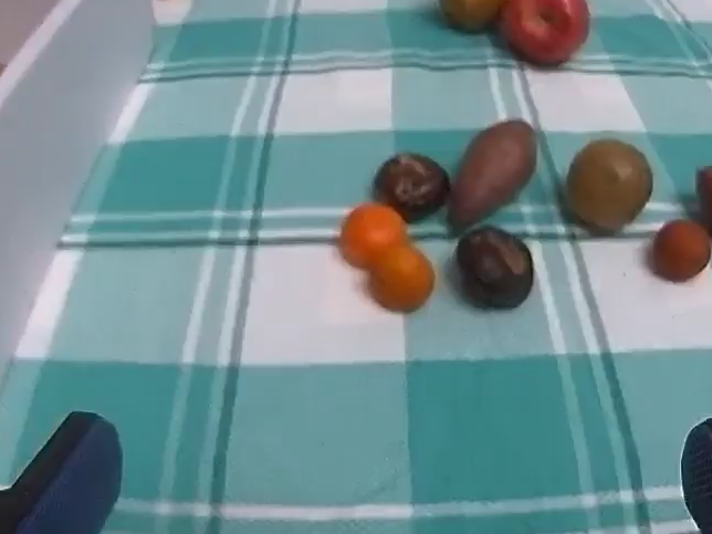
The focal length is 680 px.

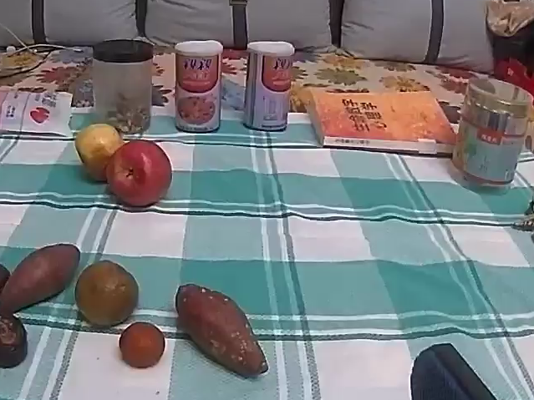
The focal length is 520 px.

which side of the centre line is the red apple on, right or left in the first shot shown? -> right
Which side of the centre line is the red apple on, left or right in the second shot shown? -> left
